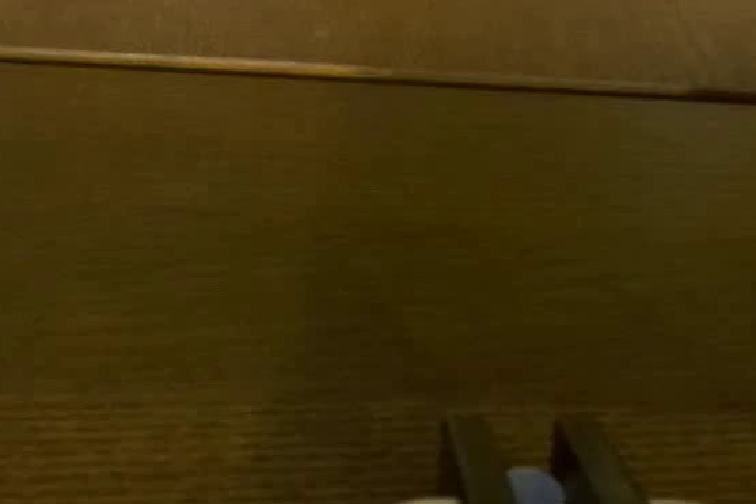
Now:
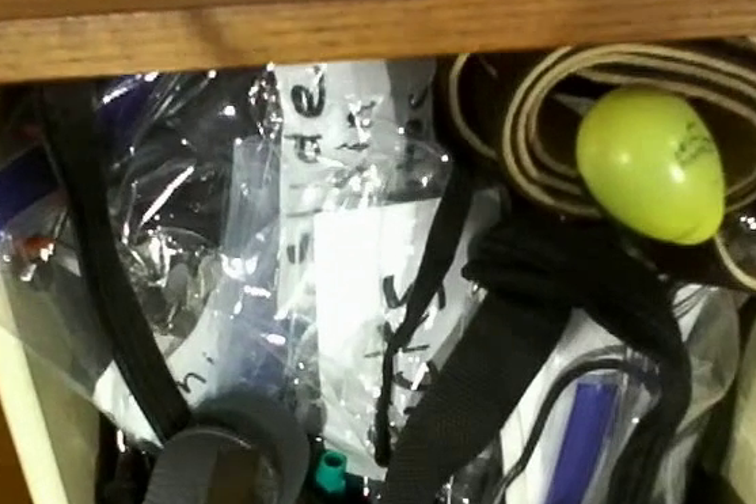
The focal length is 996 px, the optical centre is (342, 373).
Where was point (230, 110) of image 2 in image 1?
out of view
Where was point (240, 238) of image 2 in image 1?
out of view
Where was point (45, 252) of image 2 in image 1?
out of view
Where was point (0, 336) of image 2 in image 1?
out of view
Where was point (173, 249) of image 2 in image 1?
out of view
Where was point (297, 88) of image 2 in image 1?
out of view
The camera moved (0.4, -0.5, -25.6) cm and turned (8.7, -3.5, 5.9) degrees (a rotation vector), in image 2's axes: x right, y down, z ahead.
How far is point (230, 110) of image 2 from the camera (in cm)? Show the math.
Same point in image 1: out of view, so can't triangulate
Estimated depth ≈ 32.5 cm
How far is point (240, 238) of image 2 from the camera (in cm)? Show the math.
Same point in image 1: out of view, so can't triangulate
Estimated depth ≈ 34.0 cm
